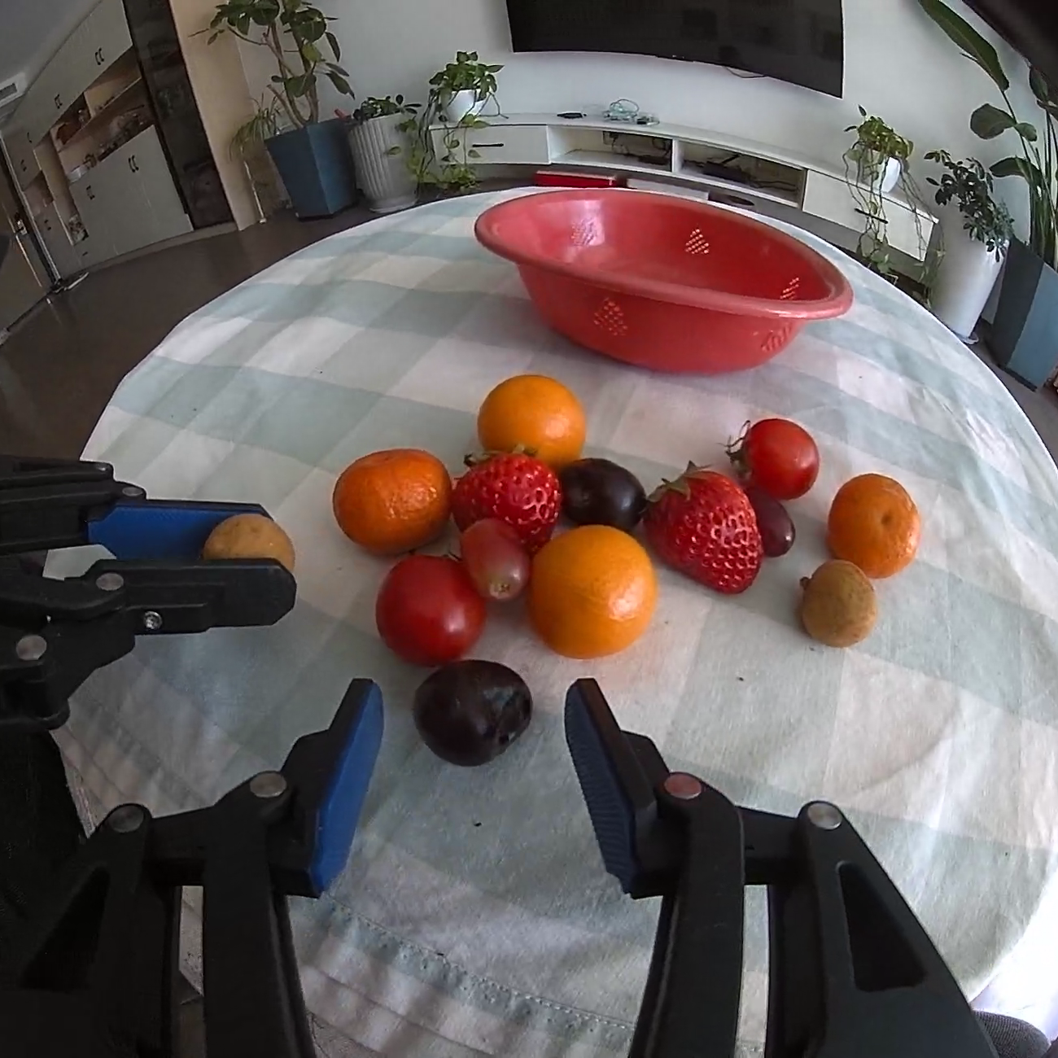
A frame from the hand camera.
Prompt: If a detector's box for the tomato @ (429, 604) landed squarely on the big strawberry @ (701, 523), is the box displaced to the left or right of where it belongs?
Response: right

Prompt: Is pulling the tomato @ (429, 604) to the left in the photo a way to move it away from the big strawberry @ (701, 523)?
Response: yes

